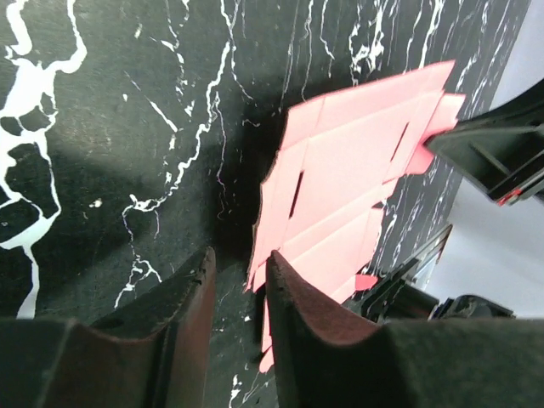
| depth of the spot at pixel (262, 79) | 7 inches |
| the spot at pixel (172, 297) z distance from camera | 3 inches |
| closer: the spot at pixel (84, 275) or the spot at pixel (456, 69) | the spot at pixel (84, 275) |
